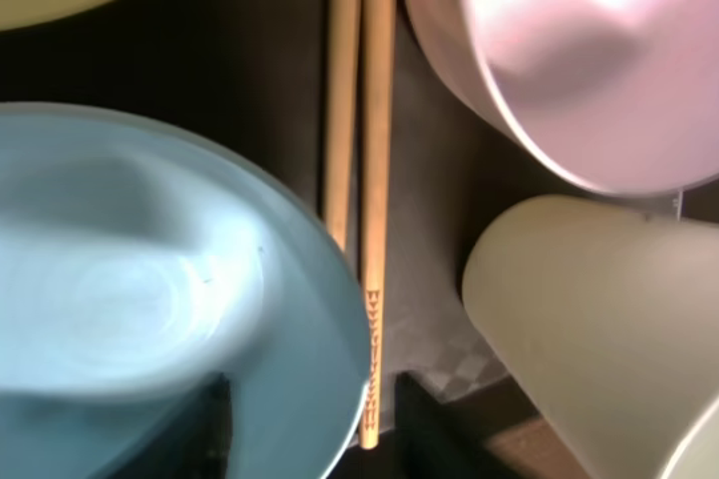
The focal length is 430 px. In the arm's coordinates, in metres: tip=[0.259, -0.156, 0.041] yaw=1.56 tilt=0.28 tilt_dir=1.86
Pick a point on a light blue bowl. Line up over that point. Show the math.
Light blue bowl: pixel (108, 266)
Where the gripper would land: (275, 318)
Offset right in the picture: about -0.043 m
Offset up in the picture: about 0.016 m
Picture right, in the arm's axes = (cos(yaw), sin(yaw)) = (cos(1.56), sin(1.56)) = (0.011, 1.000)
Picture up, in the arm's axes = (-sin(yaw), cos(yaw)) = (-1.000, 0.011)
Move = offset right * picture right + offset up * picture up = -0.043 * (0.011, 1.000) + 0.016 * (-1.000, 0.011) = (-0.016, -0.043) m
New position = tip + move = (0.259, -0.156) + (-0.016, -0.043) = (0.243, -0.199) m
Length of the move = sqrt((-0.016)^2 + (-0.043)^2) = 0.046 m
Lined up already (within 0.02 m)? 0.046 >= 0.02, so no
